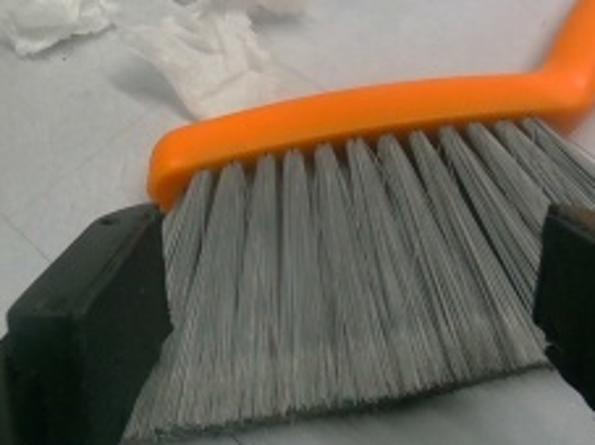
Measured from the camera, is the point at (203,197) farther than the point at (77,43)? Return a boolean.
False
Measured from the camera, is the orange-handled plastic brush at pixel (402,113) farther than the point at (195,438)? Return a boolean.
True
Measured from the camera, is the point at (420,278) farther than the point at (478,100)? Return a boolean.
False
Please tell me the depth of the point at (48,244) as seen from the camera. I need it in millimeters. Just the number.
148
